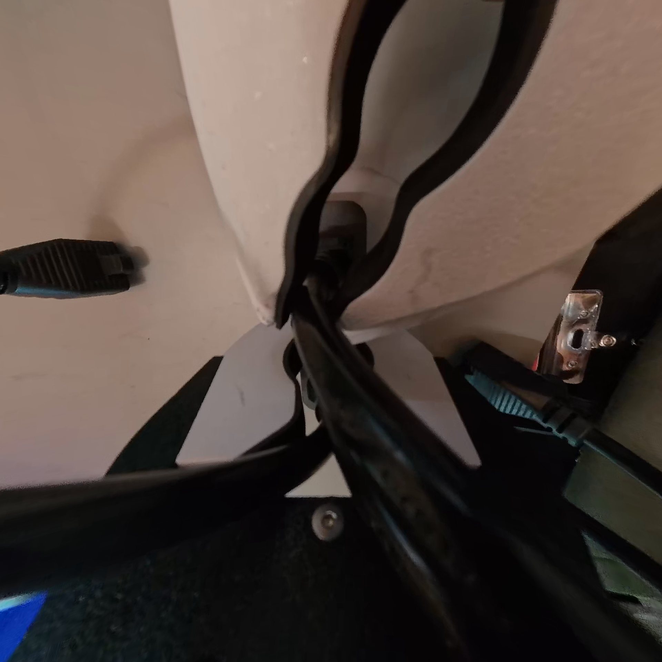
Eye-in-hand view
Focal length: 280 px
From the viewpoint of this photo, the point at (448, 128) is 13.3 centimetres away.
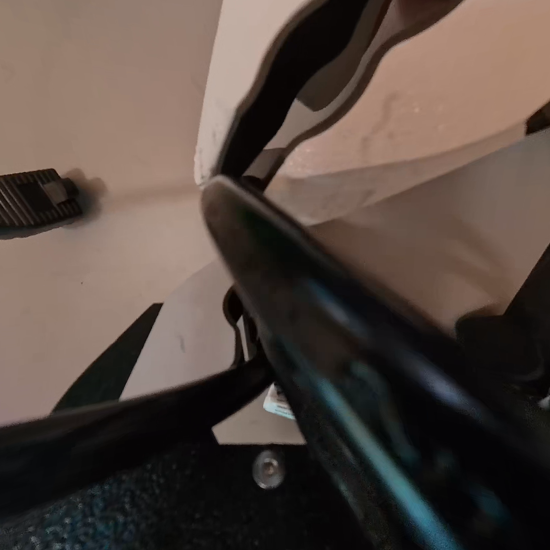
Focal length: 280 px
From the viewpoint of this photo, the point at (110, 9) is 14.2 centimetres away.
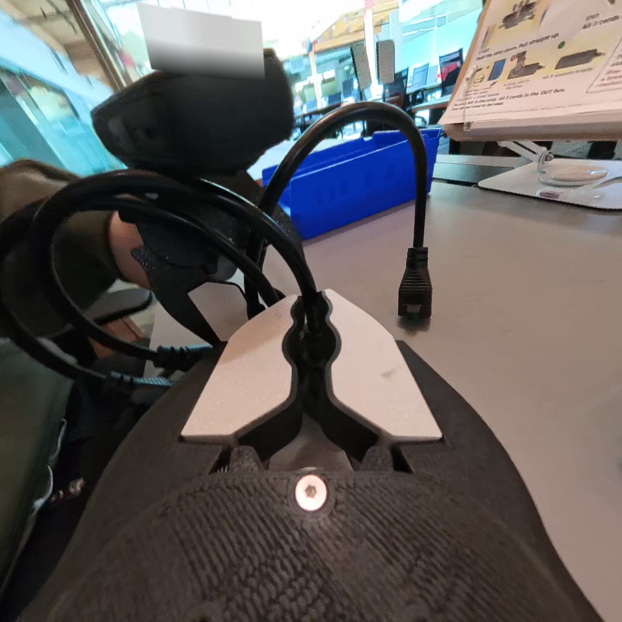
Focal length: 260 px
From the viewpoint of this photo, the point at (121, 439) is 24.7 centimetres away.
